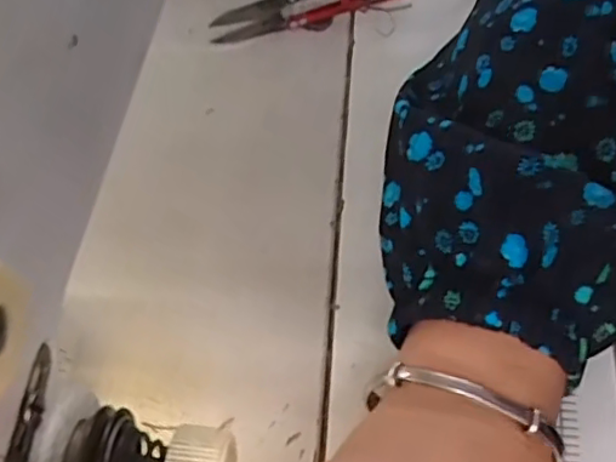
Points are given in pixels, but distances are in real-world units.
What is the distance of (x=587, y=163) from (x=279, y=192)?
13.4 centimetres

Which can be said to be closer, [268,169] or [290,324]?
[290,324]

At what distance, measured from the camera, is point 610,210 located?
218 millimetres

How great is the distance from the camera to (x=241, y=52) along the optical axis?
34.1 cm

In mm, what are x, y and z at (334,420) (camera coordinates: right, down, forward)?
(10, 74, 269)

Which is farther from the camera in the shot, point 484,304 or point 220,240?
point 220,240

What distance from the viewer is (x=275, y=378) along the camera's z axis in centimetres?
27.5

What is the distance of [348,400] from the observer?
0.270 metres

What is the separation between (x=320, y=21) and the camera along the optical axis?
13.82 inches

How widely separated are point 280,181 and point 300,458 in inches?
4.95

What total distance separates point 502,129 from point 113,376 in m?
0.177

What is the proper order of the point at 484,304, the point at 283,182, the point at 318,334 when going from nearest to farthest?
the point at 484,304, the point at 318,334, the point at 283,182

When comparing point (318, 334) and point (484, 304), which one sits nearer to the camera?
point (484, 304)

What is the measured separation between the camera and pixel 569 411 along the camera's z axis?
0.252 meters

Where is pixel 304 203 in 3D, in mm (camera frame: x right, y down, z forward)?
(-1, -13, 314)

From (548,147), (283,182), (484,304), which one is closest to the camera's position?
(484,304)

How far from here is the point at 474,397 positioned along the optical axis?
20.9cm

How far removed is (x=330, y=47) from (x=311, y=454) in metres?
0.197

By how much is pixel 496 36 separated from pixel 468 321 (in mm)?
112

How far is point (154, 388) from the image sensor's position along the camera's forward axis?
0.898 ft

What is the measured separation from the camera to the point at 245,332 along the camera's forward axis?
0.287 meters

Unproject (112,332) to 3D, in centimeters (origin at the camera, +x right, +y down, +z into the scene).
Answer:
(-8.2, 4.3, 28.5)
